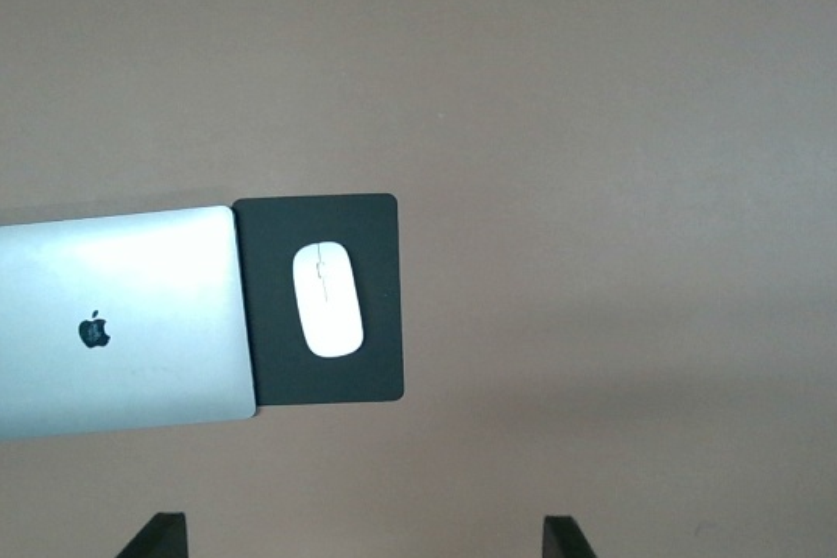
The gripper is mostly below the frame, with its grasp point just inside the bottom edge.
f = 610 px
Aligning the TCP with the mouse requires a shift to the left.
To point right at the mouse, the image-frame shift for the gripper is up.
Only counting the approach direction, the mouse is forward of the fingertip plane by 43.2 cm.
